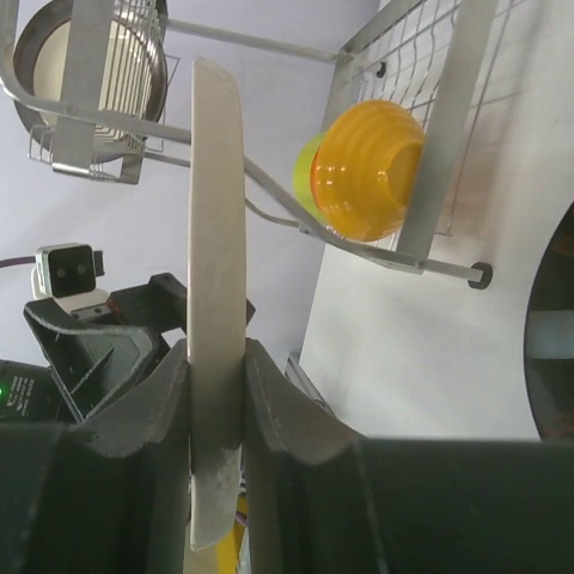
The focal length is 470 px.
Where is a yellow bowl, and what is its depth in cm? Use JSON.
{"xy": [367, 160], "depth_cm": 38.6}
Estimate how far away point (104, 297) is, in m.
0.388
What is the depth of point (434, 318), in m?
0.463
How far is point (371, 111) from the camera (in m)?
0.396
